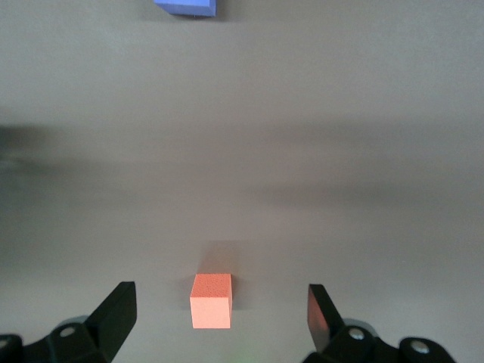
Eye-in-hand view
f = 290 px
fingertips—the cube near (210, 296) distance? Tell me briefly.
About 31.5 cm from the cube near (210, 296).
